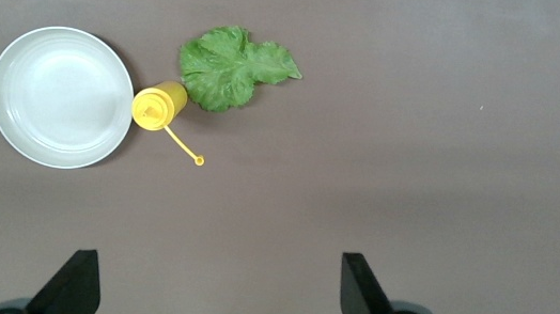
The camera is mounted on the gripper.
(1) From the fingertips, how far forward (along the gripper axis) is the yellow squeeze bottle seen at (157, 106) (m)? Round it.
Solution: 0.29 metres
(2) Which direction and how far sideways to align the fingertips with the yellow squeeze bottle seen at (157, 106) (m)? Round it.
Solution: Left by 0.09 metres
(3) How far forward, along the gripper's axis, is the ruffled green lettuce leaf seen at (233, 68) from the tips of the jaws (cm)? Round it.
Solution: 43 centimetres
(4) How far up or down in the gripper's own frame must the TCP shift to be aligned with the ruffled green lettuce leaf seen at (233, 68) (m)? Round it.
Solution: Up by 0.07 metres
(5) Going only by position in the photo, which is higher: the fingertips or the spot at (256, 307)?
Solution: The fingertips
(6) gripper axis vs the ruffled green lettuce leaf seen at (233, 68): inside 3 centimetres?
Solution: No
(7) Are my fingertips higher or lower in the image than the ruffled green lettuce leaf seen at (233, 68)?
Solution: Lower
